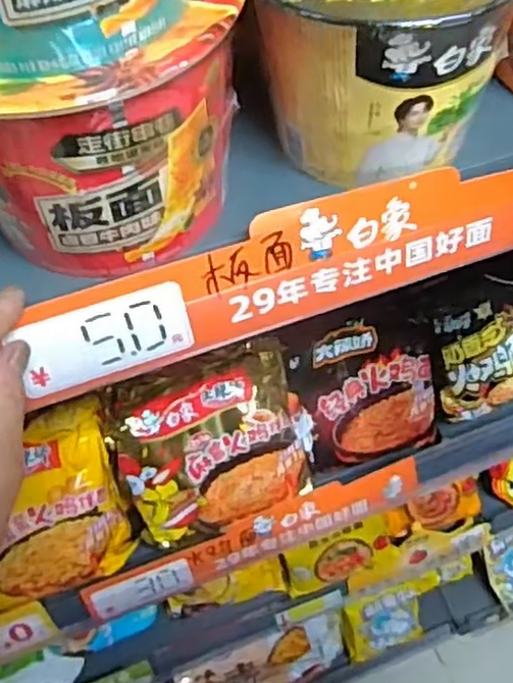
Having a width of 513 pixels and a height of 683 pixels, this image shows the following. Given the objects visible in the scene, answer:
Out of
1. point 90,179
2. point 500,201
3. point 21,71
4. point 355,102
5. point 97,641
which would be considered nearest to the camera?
point 21,71

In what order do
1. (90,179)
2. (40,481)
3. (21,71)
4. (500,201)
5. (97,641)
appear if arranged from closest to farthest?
(21,71) → (90,179) → (500,201) → (40,481) → (97,641)

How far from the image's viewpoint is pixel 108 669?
2.920ft

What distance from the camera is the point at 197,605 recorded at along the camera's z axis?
89.7 cm

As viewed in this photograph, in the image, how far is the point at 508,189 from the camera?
345mm

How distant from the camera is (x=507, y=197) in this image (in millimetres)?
348

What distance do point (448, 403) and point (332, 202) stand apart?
1.186 ft

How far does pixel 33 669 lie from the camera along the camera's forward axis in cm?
90.5

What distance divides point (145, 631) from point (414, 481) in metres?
0.432

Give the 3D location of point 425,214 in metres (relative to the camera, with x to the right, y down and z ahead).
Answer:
(0.083, -0.063, 0.339)

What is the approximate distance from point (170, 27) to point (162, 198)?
0.227 feet

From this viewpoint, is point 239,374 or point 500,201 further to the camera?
point 239,374

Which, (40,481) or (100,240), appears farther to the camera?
(40,481)

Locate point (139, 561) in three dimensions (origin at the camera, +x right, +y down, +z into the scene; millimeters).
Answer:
(-96, 180, 615)

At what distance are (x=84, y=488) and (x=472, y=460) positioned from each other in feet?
1.186

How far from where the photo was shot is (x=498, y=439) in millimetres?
683

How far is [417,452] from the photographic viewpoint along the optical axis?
0.643 m

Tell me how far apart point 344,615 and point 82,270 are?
1.006m

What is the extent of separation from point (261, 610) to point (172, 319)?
689 millimetres

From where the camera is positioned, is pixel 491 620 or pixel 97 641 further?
pixel 491 620

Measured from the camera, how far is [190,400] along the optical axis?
566 millimetres

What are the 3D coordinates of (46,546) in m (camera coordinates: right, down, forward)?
(-0.156, 0.152, 0.557)

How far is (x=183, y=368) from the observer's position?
1.933 feet
